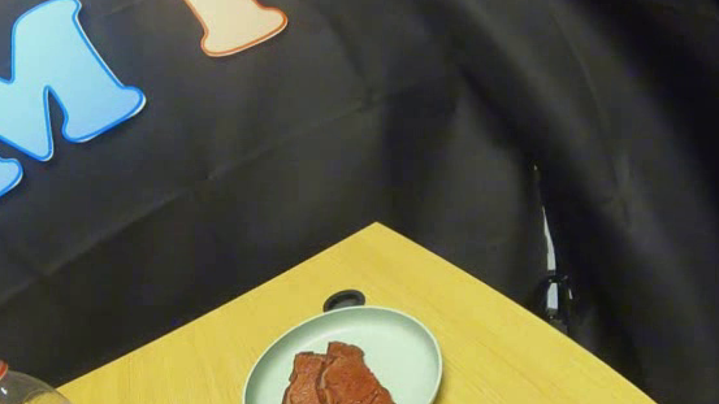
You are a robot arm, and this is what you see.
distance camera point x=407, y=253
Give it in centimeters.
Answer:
57.7 cm.
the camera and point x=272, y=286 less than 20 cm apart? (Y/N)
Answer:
N.
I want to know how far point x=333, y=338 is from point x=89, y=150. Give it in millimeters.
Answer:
490 mm.
